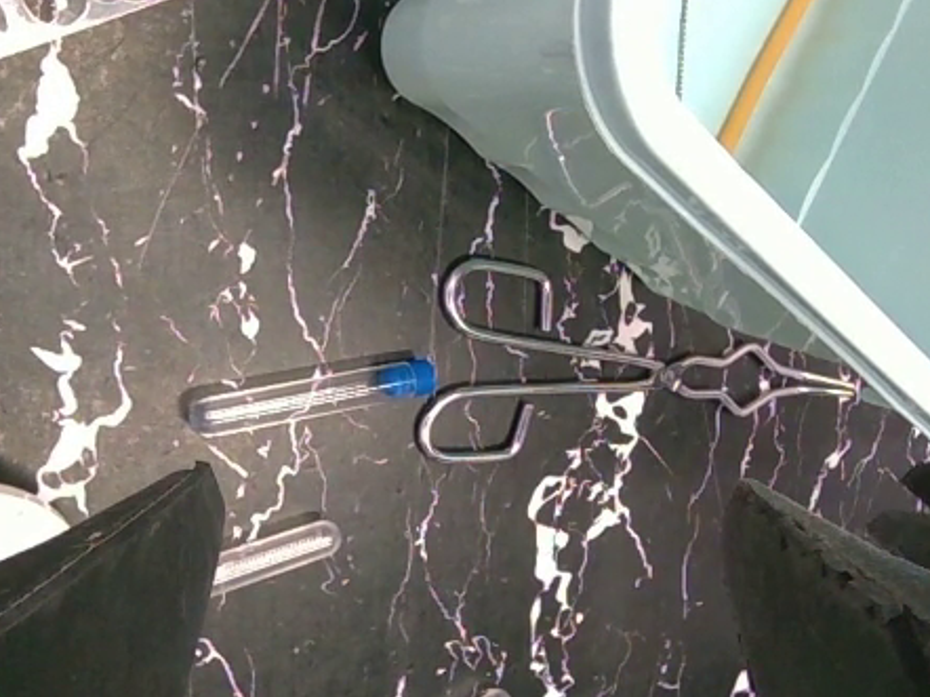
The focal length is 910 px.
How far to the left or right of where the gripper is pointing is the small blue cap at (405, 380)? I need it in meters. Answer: left 0.023
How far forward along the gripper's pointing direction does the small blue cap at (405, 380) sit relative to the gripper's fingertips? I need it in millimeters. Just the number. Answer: 119
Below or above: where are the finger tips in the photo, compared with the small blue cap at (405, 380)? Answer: below
